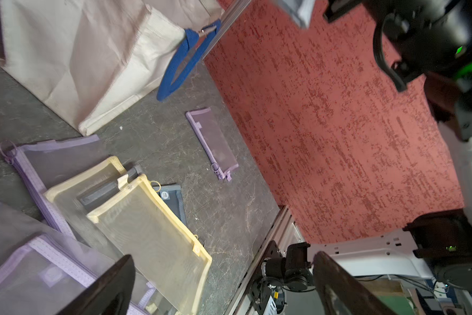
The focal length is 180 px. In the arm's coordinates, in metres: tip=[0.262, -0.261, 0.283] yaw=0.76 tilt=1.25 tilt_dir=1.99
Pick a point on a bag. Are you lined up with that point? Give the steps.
Bag: pixel (89, 53)
Spot straight below the gripper: (86, 287)
Error right in the picture ≈ -0.124 m
Error up in the picture ≈ 0.239 m
Picture right, in the arm's axes = (cos(yaw), sin(yaw)) = (cos(0.76), sin(0.76)) = (0.725, 0.689)
Picture up, in the arm's axes = (-sin(yaw), cos(yaw)) = (-0.689, 0.725)
Move = error right × picture right + error up × picture up = -0.124 × (0.725, 0.689) + 0.239 × (-0.689, 0.725) = (-0.255, 0.088) m
Goal = tip + move = (0.262, -0.261) + (-0.255, 0.088) = (0.007, -0.173) m
Distance to move = √((-0.255)² + 0.088²) = 0.270 m
Lined up (within 0.02 m)? 0.270 ≥ 0.02, so no
